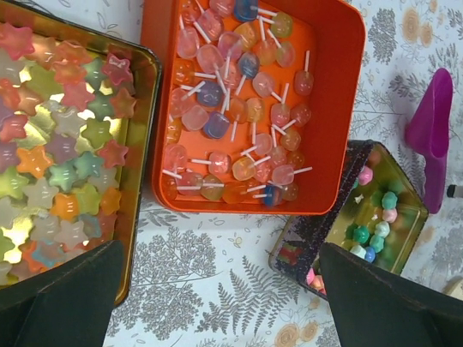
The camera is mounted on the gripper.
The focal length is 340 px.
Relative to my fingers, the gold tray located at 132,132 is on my left.
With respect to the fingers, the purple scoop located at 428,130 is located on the right.
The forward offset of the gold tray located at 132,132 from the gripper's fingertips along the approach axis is 0.116 m.
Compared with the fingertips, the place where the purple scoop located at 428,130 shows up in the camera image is higher.
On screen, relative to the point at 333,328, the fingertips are higher.
